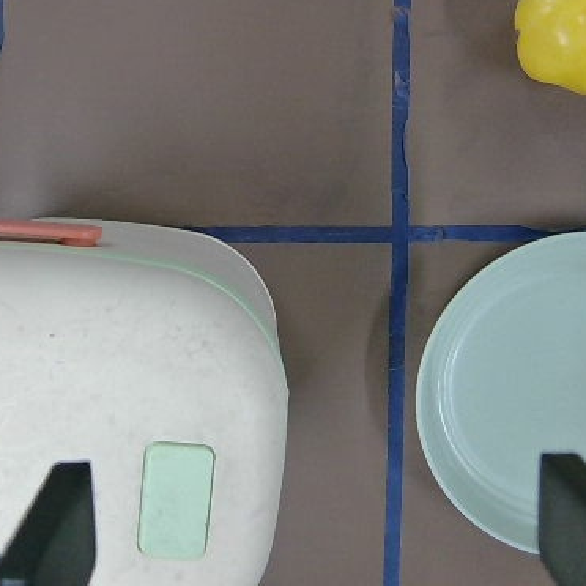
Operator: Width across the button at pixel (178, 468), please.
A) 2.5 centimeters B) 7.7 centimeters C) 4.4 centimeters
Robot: A) 2.5 centimeters
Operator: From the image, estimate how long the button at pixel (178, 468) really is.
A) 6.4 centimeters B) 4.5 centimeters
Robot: B) 4.5 centimeters
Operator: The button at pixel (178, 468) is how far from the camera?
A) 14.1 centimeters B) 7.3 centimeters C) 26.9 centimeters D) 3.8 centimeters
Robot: C) 26.9 centimeters
